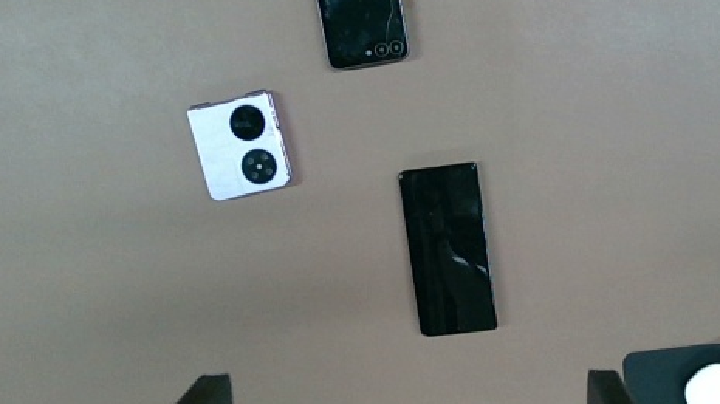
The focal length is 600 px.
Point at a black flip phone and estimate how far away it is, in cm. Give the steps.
Position in the image: (440, 197)
Opposite edges: (437, 167), (459, 332)
Size in the image = √((459 - 437)² + (332 - 167)²) = 166 px
Real size ≈ 15.6 cm
Depth = focal length × real size / size in the image = 600 × 15.6 / 166 = 56.4 cm
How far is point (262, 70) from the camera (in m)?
0.538
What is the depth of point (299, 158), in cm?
54.8
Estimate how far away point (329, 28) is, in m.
0.522
